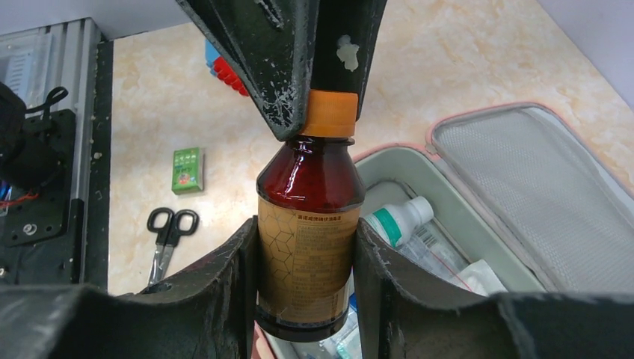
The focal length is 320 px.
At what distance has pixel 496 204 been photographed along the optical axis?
29.8 cm

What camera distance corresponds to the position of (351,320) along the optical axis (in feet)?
0.993

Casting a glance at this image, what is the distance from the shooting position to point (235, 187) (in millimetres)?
414

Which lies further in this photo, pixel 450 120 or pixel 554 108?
pixel 554 108

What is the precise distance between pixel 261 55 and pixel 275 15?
13mm

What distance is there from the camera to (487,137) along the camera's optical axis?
358 millimetres

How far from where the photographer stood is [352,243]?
127 millimetres

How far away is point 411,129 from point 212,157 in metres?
0.271

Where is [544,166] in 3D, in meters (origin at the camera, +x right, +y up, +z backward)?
(0.249, 0.017, -0.351)

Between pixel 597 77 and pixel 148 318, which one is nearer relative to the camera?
pixel 148 318

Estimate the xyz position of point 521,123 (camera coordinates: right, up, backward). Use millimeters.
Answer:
(245, 70, -384)

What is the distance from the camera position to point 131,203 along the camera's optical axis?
0.413 meters

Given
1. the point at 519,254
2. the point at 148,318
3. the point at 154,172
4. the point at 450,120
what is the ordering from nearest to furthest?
the point at 148,318 → the point at 519,254 → the point at 450,120 → the point at 154,172

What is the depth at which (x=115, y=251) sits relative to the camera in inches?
15.20

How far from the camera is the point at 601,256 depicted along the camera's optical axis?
0.292 m

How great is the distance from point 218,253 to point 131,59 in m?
0.551

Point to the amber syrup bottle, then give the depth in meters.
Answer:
(306,232), 0.115 meters

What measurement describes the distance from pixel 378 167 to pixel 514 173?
0.459 feet
